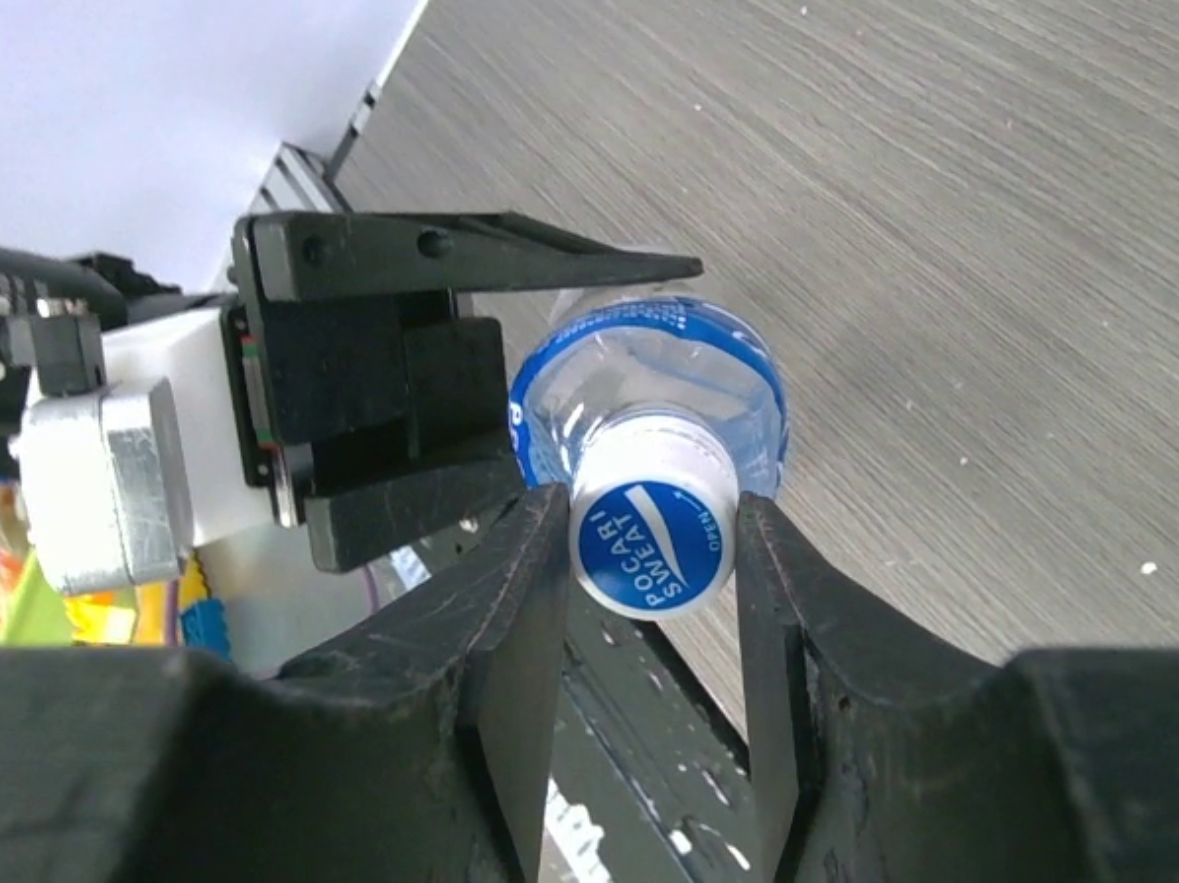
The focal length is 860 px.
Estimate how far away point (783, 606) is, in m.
0.093
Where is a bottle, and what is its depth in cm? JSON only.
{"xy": [637, 434], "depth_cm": 14.8}
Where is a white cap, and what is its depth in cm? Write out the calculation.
Position in the image: (655, 483)
Opposite edges: (648, 620), (659, 415)
Size in the image = √((659 - 648)² + (620 - 415)²) = 205 px
Physical size ≈ 3.5 cm
Depth = focal length · physical size / size in the image = 860 · 3.5 / 205 = 14.7 cm
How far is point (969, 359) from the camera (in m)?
0.368
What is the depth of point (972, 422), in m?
0.365
